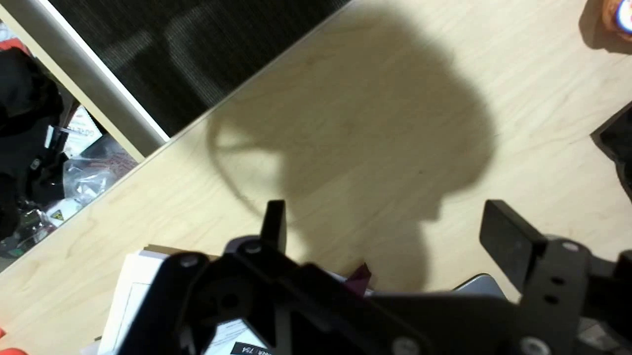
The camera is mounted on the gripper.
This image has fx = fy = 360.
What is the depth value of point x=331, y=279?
approx. 9.3 centimeters
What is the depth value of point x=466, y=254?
approx. 44.7 centimeters
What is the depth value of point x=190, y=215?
approx. 38.0 centimeters
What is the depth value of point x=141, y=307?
approx. 9.0 centimeters
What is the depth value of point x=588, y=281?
approx. 9.8 centimeters
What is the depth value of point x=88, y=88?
approx. 45.8 centimeters
